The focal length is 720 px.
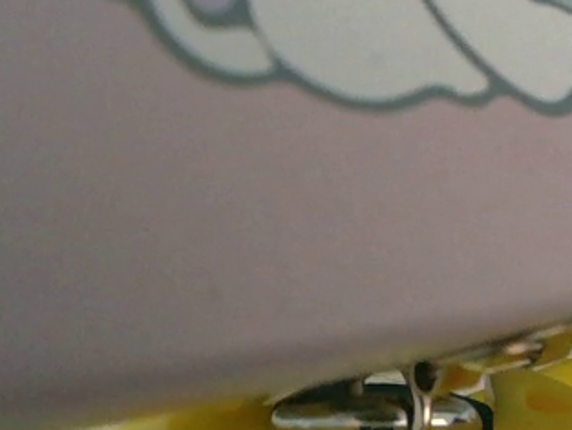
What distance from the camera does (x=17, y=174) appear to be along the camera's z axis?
0.152 ft

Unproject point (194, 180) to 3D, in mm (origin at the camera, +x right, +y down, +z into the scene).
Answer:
(-6, -3, 51)

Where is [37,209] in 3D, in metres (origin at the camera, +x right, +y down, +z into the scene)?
(-0.015, 0.000, 0.047)

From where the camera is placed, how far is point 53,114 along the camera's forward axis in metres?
0.048

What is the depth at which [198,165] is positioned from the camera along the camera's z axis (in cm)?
5.1

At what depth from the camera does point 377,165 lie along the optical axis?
57 mm

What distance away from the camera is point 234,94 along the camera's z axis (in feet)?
0.175

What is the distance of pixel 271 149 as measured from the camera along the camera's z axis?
0.054 metres

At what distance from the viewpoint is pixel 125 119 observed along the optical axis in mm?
50

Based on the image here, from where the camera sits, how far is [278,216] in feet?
0.174

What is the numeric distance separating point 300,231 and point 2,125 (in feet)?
0.068

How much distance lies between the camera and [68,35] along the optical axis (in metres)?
0.049

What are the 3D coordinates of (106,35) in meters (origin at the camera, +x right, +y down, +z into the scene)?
(-0.012, -0.012, 0.050)
